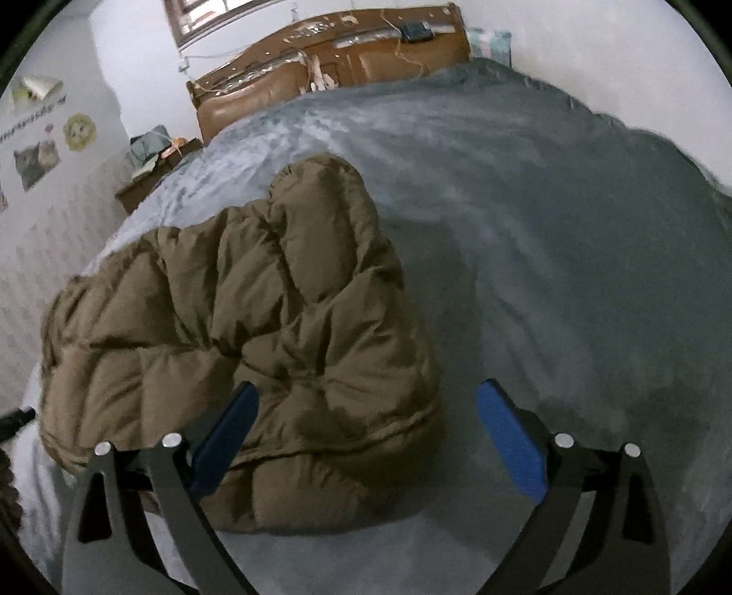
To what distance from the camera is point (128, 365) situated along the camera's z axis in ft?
0.52

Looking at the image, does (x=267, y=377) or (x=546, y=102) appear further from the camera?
(x=546, y=102)

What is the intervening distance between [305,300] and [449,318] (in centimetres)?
10.9

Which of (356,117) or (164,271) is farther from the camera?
(356,117)

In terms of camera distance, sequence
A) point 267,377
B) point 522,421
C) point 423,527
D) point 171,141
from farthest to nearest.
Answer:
point 171,141 > point 267,377 > point 423,527 > point 522,421

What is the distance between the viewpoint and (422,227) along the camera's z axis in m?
0.29

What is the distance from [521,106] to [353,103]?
2.225 ft

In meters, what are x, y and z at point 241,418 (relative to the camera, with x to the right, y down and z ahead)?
(-0.045, 0.042, 0.090)

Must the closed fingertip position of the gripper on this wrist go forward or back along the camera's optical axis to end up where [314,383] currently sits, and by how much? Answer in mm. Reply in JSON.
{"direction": "forward", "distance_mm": 32}

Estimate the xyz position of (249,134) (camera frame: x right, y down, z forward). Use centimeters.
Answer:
(-53.4, -77.4, 105.3)

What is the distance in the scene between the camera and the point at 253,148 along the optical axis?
829 millimetres

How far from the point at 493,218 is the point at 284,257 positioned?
0.722 ft

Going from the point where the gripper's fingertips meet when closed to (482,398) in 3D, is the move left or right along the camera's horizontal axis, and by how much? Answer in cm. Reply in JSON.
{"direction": "right", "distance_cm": 4.6}

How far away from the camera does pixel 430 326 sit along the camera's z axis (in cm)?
21.0

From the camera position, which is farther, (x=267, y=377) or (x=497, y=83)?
(x=497, y=83)

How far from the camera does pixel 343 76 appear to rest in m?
1.27

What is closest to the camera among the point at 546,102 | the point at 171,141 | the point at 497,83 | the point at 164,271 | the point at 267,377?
the point at 267,377

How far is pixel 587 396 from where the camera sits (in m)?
0.14

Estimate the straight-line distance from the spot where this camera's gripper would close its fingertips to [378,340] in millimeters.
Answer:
33

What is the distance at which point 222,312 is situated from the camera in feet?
0.56

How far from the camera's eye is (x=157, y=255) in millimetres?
204

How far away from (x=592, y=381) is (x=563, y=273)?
104 millimetres

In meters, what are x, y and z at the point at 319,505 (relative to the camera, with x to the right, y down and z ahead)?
(-0.022, 0.096, 0.109)

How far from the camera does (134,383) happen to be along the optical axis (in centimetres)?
14.9

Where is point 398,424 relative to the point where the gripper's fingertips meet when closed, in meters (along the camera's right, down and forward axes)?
(0.015, 0.025, 0.005)

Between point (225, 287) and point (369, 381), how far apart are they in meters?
0.12

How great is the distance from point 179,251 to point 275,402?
0.15m
